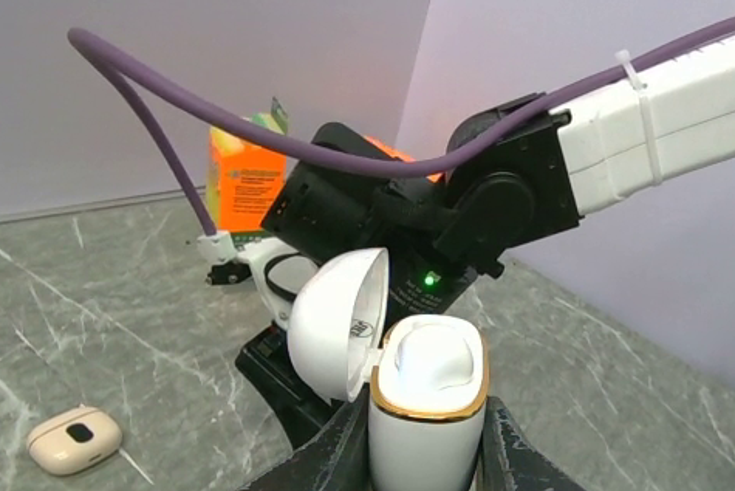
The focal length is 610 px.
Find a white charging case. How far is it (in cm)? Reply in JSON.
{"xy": [426, 377], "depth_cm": 11.4}
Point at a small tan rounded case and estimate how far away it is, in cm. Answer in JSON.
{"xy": [82, 436], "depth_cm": 41.5}
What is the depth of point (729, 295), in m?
0.774
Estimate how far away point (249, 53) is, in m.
0.752
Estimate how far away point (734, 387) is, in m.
0.809
